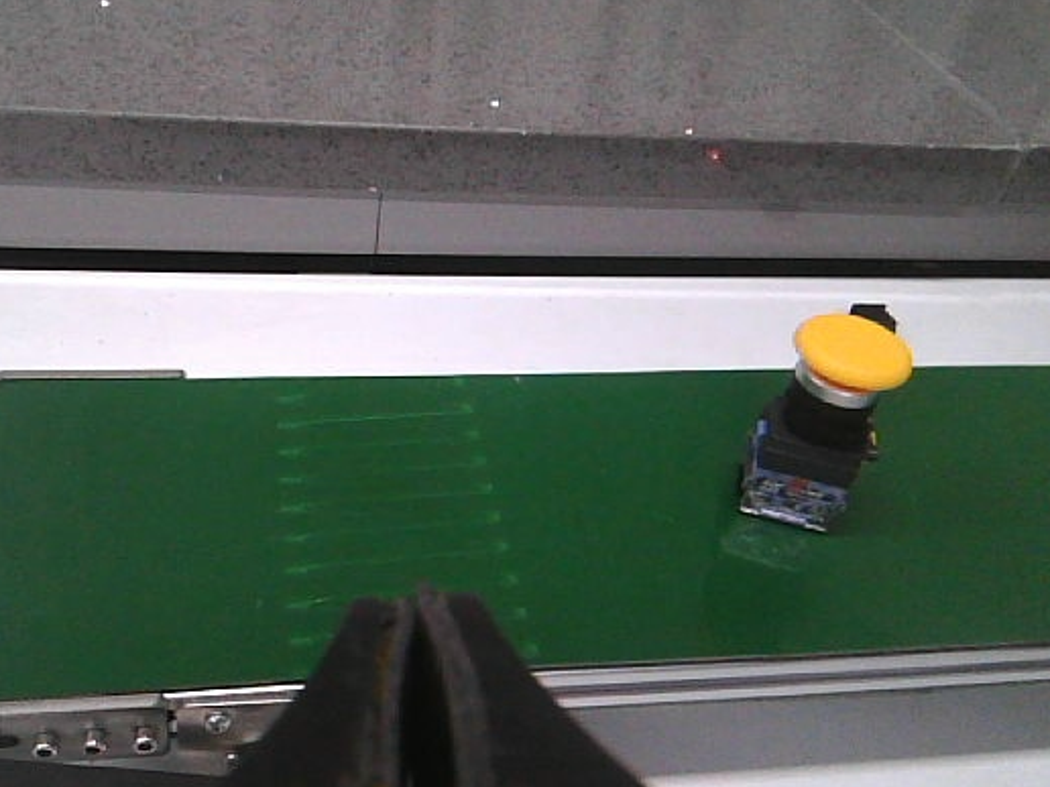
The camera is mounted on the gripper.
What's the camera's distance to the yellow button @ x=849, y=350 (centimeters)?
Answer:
33.8cm
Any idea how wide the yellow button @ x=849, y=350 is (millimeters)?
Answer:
37mm
